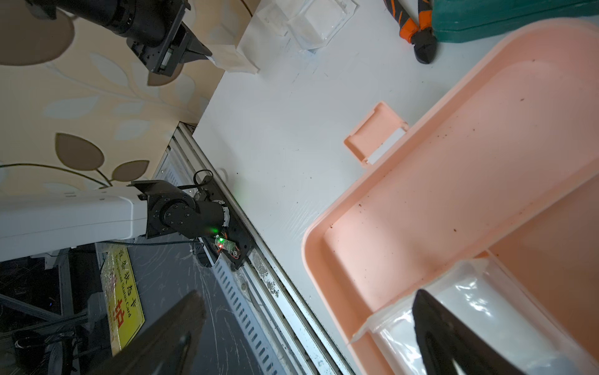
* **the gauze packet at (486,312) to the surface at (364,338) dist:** 8 cm
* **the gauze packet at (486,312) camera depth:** 13 cm
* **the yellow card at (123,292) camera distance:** 58 cm
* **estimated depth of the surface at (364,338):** 16 cm
